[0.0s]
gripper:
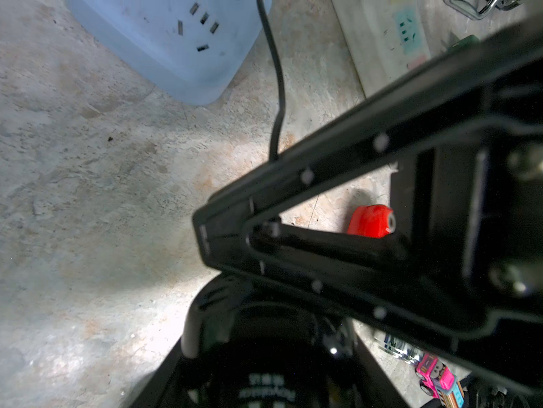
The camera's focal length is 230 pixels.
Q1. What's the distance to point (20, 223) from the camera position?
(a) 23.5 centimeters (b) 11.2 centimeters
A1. b

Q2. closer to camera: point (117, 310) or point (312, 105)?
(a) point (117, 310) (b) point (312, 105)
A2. a

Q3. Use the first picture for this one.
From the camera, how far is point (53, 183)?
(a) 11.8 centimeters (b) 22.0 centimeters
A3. a

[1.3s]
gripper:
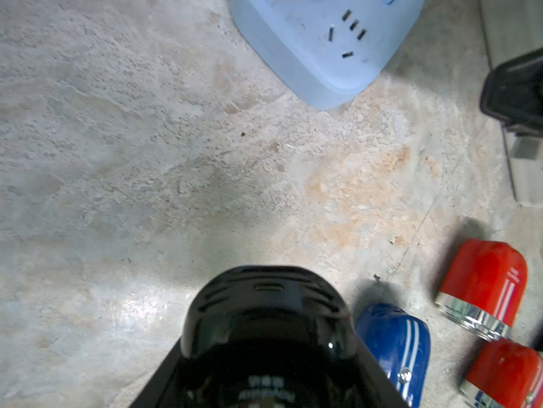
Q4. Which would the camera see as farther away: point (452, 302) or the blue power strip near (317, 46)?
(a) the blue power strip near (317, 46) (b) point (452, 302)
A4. b

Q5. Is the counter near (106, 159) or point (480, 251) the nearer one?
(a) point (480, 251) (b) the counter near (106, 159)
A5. b

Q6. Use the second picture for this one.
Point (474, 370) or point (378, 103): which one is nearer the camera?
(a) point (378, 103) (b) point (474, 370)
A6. a

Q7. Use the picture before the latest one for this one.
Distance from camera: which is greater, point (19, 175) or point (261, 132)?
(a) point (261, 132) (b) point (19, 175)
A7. a

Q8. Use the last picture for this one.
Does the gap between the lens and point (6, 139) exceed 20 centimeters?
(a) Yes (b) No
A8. b

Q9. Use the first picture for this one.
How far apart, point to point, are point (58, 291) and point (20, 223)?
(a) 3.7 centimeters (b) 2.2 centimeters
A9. a

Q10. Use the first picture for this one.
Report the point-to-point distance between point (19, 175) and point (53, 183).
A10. 1.3 centimeters

